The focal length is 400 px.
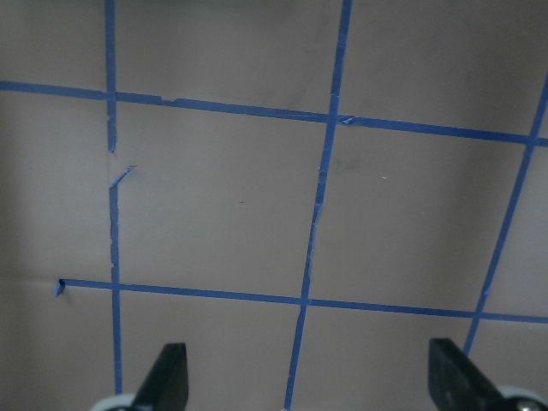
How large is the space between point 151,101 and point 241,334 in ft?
1.04

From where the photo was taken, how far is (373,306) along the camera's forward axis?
0.53 metres

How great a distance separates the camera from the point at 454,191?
1.563ft

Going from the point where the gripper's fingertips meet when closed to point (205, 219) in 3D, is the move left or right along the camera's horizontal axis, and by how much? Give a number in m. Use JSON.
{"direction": "left", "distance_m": 0.097}

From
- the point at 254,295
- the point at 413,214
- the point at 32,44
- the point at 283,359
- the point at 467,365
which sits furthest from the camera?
the point at 283,359

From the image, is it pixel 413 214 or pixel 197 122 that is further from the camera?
pixel 413 214

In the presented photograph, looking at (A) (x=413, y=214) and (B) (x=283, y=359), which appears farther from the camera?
(B) (x=283, y=359)

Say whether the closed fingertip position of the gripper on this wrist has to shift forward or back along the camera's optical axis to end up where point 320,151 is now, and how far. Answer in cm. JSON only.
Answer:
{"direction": "forward", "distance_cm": 29.5}

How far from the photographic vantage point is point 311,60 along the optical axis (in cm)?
42.3

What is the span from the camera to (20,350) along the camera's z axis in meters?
0.53

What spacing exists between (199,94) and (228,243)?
0.18 m

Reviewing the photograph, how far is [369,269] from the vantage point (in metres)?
0.51

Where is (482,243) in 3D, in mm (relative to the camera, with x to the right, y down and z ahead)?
(261, 46, 501)

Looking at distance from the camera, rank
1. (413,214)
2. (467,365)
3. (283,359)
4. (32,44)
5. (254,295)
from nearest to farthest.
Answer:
(467,365) → (32,44) → (413,214) → (254,295) → (283,359)

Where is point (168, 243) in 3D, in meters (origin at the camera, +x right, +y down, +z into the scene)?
(-0.131, 0.045, 0.488)

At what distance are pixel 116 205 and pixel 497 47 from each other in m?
0.46

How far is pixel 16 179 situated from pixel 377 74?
0.42 meters

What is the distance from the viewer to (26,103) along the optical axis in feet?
1.41

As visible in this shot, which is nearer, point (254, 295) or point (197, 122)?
point (197, 122)

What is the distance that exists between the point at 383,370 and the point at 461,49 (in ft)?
1.40

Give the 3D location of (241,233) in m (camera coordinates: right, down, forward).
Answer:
(-0.041, 0.032, 0.487)

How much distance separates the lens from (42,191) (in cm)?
46.2

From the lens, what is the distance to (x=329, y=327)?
535 mm

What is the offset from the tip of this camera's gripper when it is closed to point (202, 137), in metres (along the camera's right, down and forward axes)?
(-0.094, -0.136, 0.286)

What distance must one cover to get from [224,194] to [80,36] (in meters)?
0.22

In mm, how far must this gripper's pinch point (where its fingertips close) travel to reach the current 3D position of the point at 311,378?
444

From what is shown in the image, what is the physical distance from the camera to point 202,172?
46.0 centimetres
